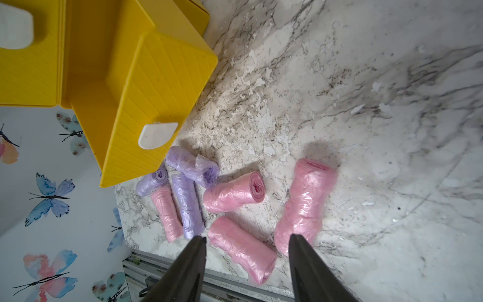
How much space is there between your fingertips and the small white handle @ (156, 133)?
0.130 m
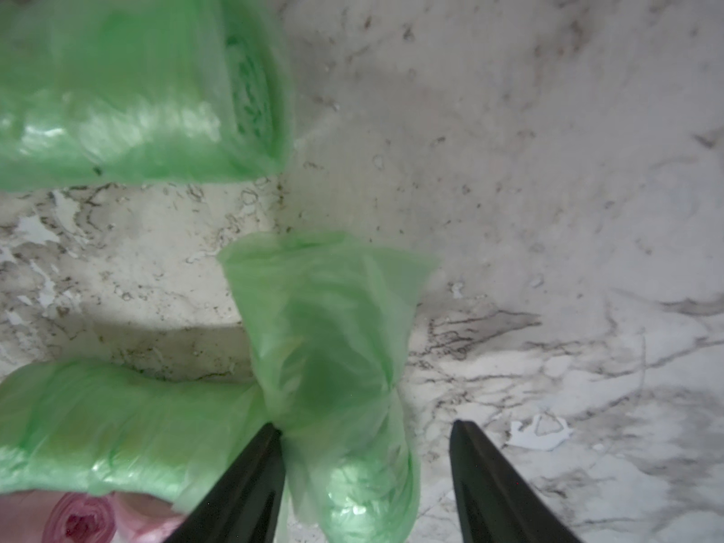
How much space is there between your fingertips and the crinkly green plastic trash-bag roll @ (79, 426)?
0.089 m
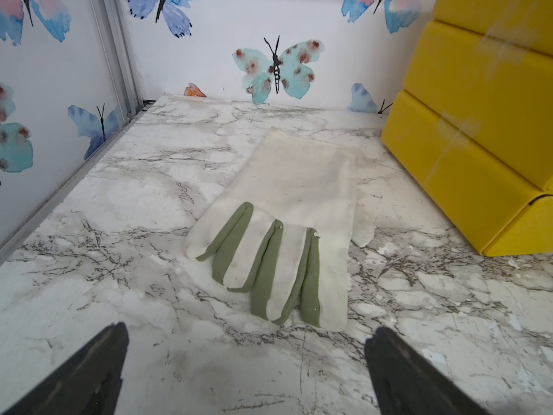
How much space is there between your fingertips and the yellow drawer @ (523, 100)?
0.269 m
